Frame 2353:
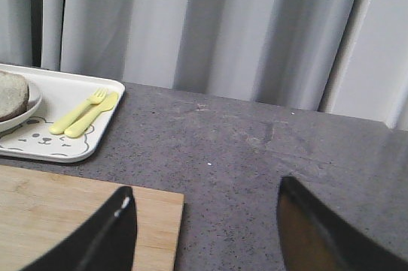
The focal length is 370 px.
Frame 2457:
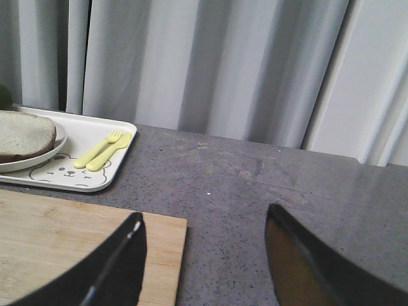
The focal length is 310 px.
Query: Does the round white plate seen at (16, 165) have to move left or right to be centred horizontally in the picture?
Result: right
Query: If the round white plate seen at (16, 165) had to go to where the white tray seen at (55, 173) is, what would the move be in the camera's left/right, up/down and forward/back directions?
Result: 4.6 centimeters right, 1.4 centimeters down, 2.6 centimeters forward
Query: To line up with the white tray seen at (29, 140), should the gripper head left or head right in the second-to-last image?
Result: left
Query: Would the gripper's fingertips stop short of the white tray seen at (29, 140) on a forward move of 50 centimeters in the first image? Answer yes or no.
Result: no
